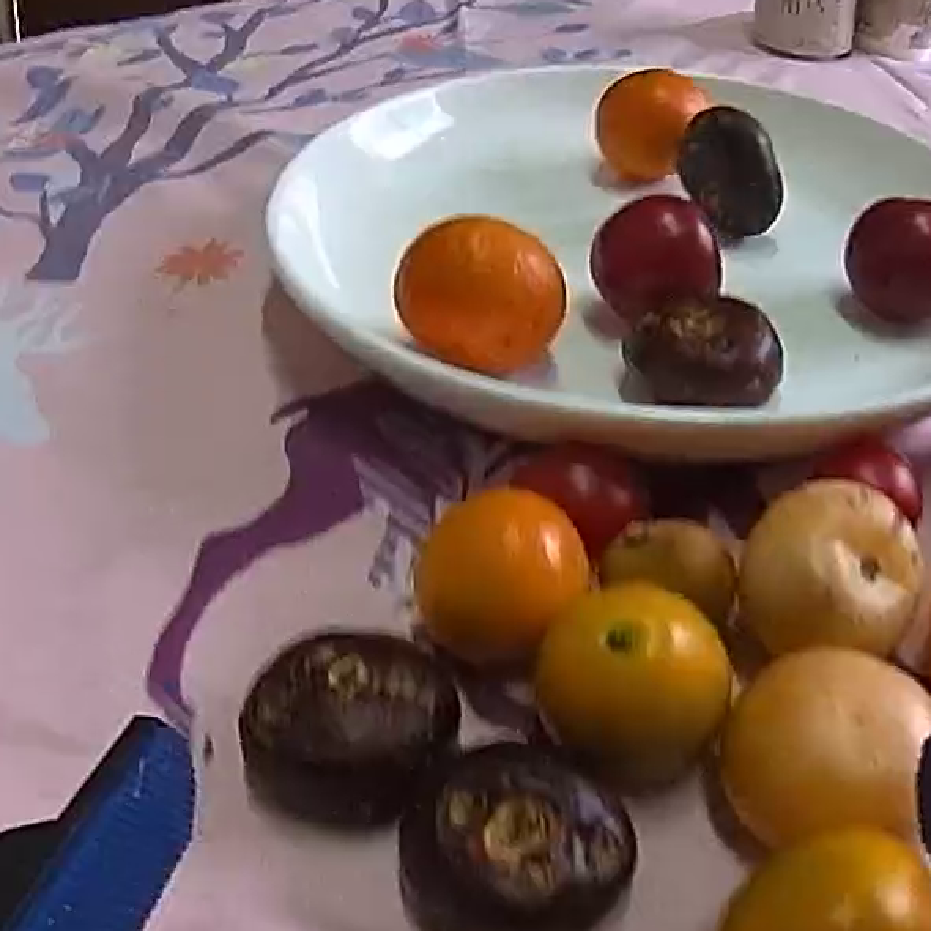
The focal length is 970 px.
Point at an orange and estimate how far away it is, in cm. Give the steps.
Pixel: (474, 287)
Opposite edges: (403, 255), (557, 331)
Size in pixels = sqrt((557 - 403)^2 + (331 - 255)^2) = 172 px
Real size ≈ 4.5 cm
Distance = focal length * real size / size in pixels = 970 * 4.5 / 172 = 25.4 cm
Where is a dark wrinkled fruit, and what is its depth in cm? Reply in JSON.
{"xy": [519, 857], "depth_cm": 14.9}
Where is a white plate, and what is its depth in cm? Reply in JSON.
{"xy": [501, 145], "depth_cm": 37.9}
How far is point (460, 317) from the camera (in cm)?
24.4
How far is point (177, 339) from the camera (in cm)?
29.7
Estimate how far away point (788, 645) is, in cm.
18.7
